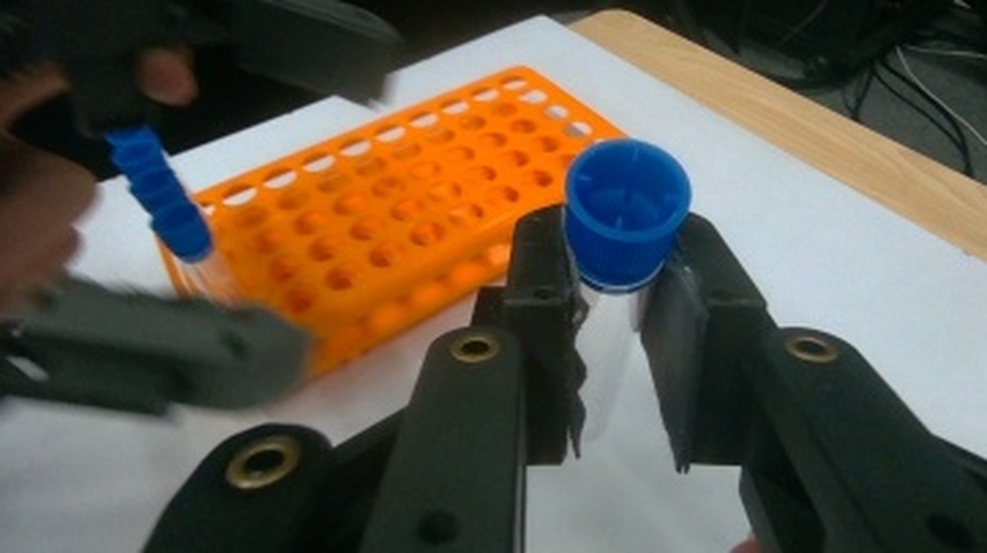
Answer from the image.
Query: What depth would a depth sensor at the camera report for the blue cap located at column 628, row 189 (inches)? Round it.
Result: about 3 inches
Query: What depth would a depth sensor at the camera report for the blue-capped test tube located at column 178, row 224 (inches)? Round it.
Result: about 8 inches
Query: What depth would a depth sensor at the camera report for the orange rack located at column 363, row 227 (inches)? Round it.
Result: about 12 inches
